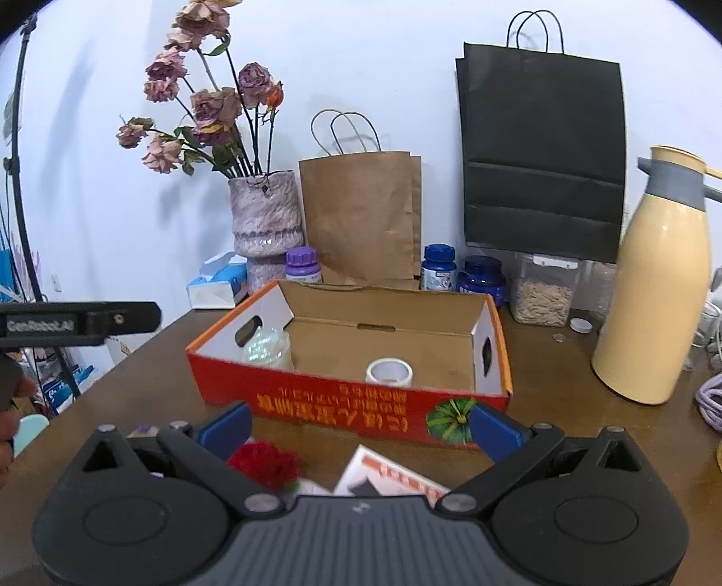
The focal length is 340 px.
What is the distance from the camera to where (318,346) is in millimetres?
465

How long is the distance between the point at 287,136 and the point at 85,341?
57.4cm

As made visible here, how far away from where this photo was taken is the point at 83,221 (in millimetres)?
815

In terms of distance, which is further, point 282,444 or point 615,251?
point 615,251

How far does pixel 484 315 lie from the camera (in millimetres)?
428

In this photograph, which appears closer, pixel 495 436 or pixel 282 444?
pixel 495 436

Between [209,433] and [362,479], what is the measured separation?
141mm

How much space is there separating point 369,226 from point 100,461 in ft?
1.683

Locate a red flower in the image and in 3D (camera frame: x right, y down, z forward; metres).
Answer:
(264, 464), at (-0.068, 0.098, 0.214)

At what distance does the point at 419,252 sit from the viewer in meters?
0.570

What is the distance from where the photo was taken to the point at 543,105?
346mm

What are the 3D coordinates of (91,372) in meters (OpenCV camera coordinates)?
(-1.243, 0.220, 1.155)

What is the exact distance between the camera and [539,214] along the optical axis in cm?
41.3

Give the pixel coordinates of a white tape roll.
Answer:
(389, 372)

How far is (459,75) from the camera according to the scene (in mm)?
415

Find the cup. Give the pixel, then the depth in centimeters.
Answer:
(266, 350), 36.4 centimeters

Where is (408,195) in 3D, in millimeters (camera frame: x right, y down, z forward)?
(75, -208, 508)

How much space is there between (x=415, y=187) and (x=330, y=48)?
0.323 m

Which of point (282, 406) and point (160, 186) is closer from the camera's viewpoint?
point (282, 406)

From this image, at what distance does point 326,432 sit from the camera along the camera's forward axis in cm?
31.5

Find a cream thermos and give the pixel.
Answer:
[654,289]
